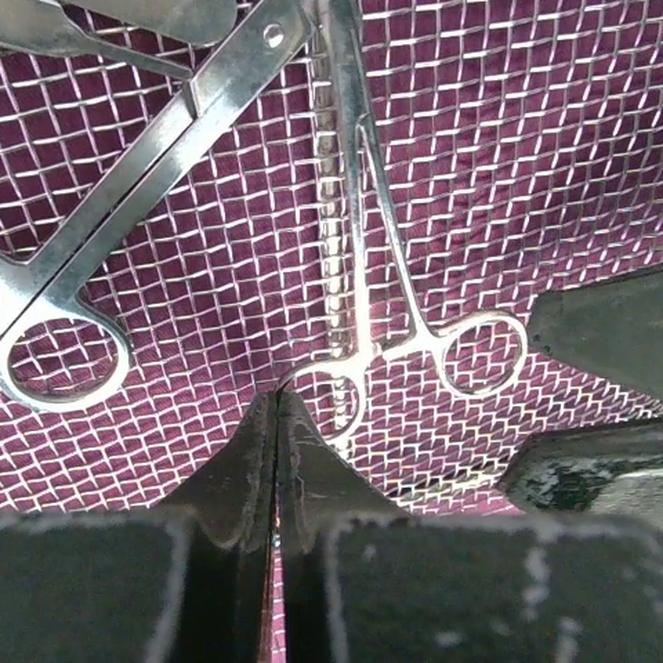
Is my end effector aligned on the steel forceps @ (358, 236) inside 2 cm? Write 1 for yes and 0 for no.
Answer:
0
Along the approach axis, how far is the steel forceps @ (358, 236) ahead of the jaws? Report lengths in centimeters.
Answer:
Approx. 2 cm.
